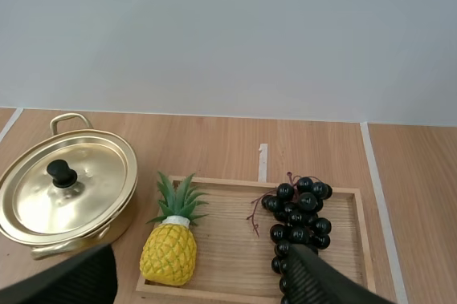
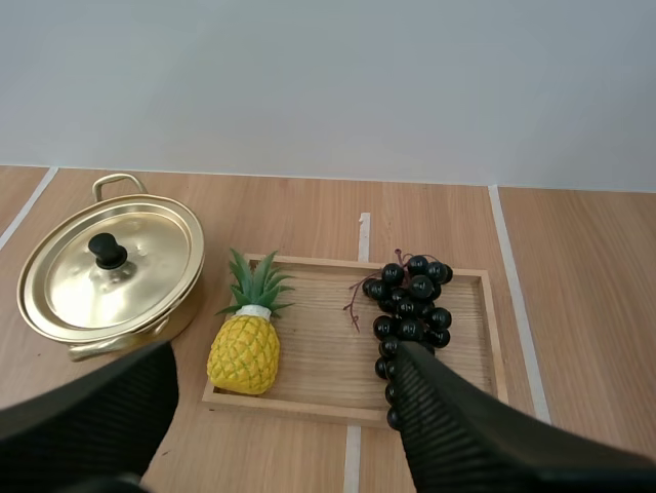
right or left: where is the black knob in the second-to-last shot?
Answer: left
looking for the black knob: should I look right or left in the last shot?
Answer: left
